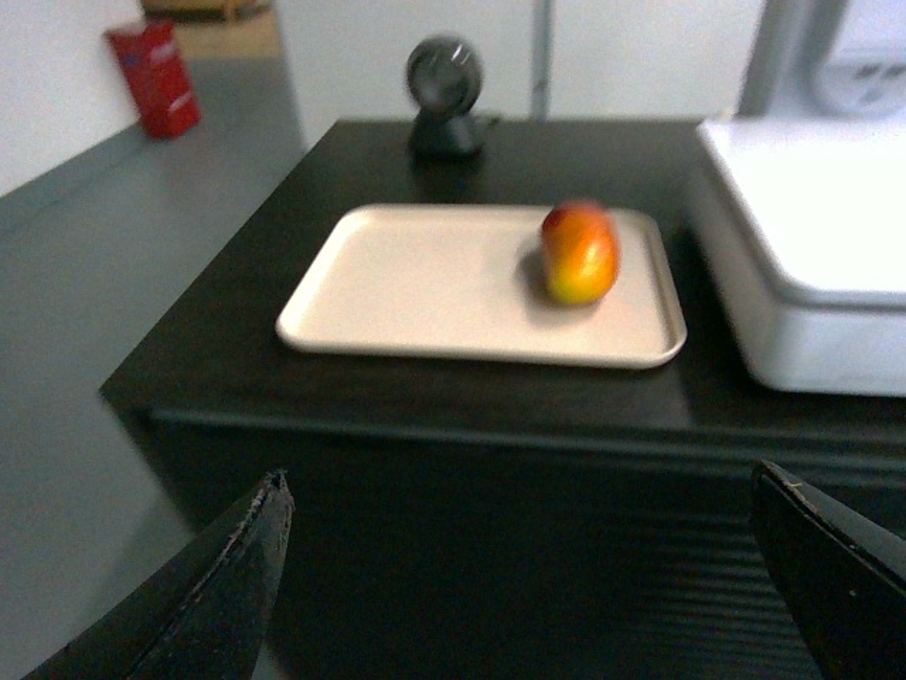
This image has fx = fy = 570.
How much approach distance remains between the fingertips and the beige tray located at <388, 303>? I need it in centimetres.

approx. 35.0 cm

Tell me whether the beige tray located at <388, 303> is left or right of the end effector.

left

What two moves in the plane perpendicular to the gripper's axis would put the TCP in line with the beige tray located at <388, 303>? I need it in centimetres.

left 6.9 cm, down 13.4 cm

